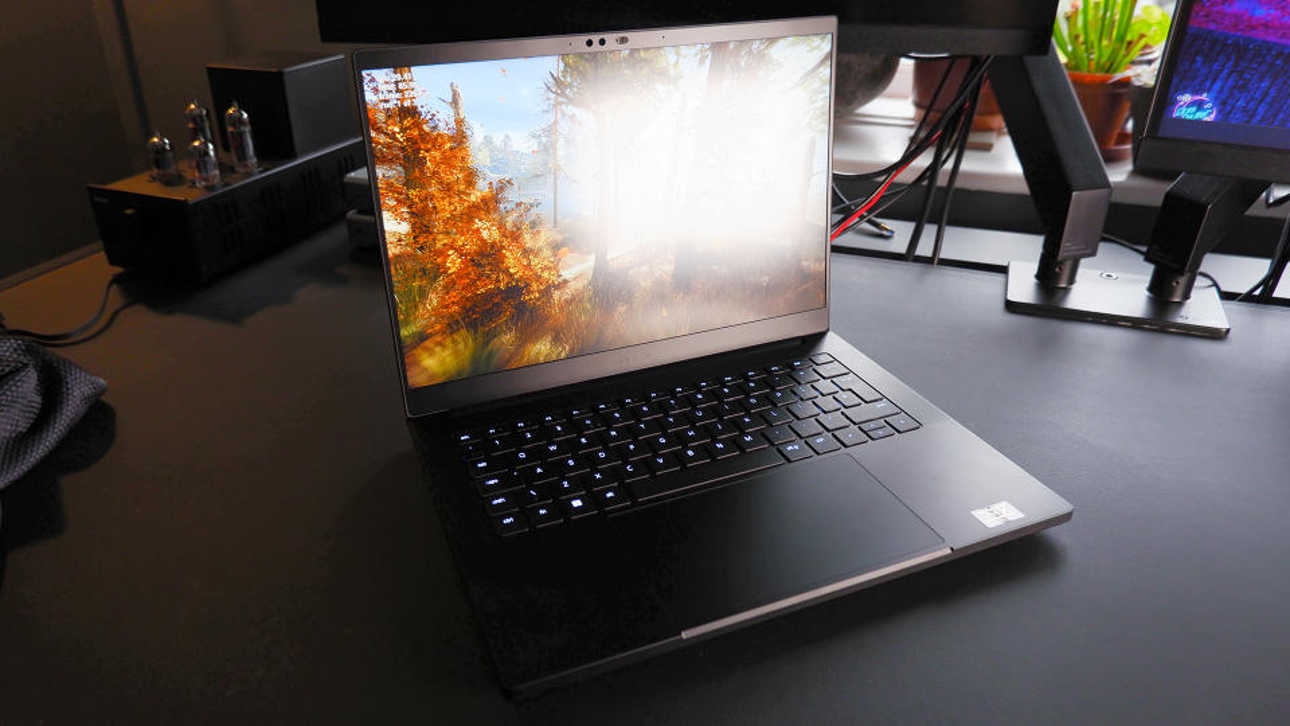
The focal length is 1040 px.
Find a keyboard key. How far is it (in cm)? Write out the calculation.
Pixel: (704, 475)
Edge pixels: (632, 494), (778, 456)
Apparent size = √((778 − 632)² + (494 − 456)²) = 151 px
True size ≈ 8.7 cm
Distance from the camera = focal length × true size / apparent size = 1040 × 8.7 / 151 = 59.9 cm
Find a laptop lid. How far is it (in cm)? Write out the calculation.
Pixel: (597, 199)
Edge pixels: (383, 248), (831, 147)
Apparent size = √((831 − 383)² + (248 − 147)²) = 459 px
True size ≈ 29.2 cm
Distance from the camera = focal length × true size / apparent size = 1040 × 29.2 / 459 = 66.2 cm
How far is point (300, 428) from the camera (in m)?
0.690
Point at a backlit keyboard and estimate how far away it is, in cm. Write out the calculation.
Pixel: (671, 442)
Edge pixels: (473, 479), (884, 398)
Apparent size = √((884 − 473)² + (479 − 398)²) = 419 px
True size ≈ 25.2 cm
Distance from the camera = focal length × true size / apparent size = 1040 × 25.2 / 419 = 62.5 cm
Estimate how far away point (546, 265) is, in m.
0.658
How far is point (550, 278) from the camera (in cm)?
66.0
